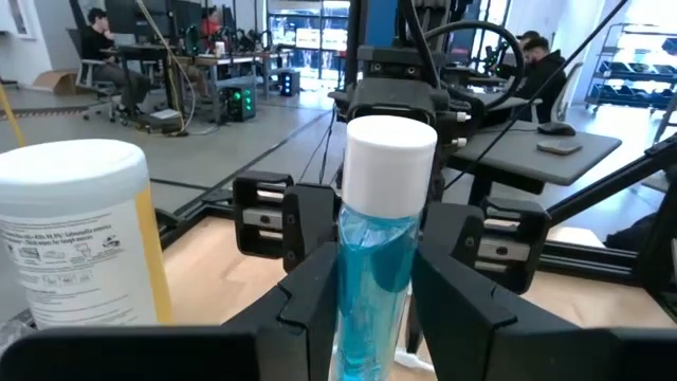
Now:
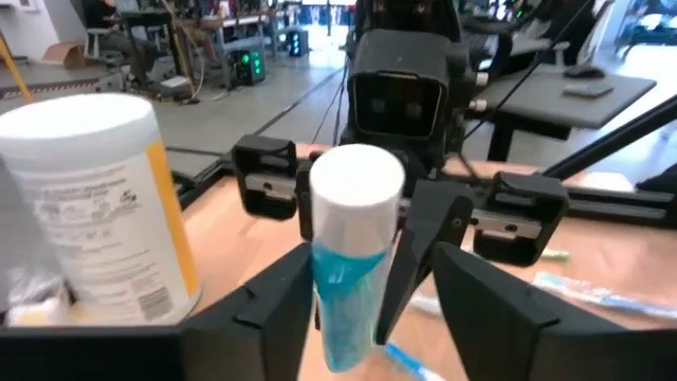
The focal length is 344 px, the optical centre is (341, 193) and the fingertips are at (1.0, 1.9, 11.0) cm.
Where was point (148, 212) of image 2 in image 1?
[130, 257]
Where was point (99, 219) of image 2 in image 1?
[79, 264]
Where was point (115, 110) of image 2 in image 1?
[108, 157]
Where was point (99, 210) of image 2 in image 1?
[81, 255]
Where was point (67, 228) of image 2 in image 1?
[43, 272]
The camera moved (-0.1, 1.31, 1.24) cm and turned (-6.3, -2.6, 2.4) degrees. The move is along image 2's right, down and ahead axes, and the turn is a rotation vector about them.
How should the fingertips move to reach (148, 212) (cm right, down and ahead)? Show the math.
Match in image 1: (130, 257)
Lens distortion: small, but the point shifts too little to triangulate reliably
Estimated depth ≈ 28.4 cm
Right of the camera ≈ -16.1 cm
Down from the camera ≈ 1.5 cm
Offset = (right, down, depth) − fingertips = (-16.1, 1.5, 28.4) − (1.0, 1.9, 11.0) = (-17.1, -0.4, 17.4) cm
If I closed now, would that point be between the fingertips? no
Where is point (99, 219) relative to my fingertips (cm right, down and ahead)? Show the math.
Match in image 1: (79, 264)
Lens distortion: small
Corrected for the turn = (79, 264) rotated by (6.3, 2.6, -2.4) degrees = (109, 234)
Disparity in y = 234 − 219 = 15 px
Pixels from centre = 234 − 193 = 41 px
Depth = (focal length × move down − pixels from centre × move ahead) / disparity = (344 × 1.31 − 41 × 1.24) / 15 = (450.64 − 50.84) / 15 = 399.8 / 15 = 26.7 cm
Right of the camera ≈ -19.0 cm
Down from the camera ≈ 2.0 cm
Offset = (right, down, depth) − fingertips = (-19.0, 2.0, 26.7) − (1.0, 1.9, 11.0) = (-20.0, 0.1, 15.7) cm
If I closed now, would that point be between the fingertips? no
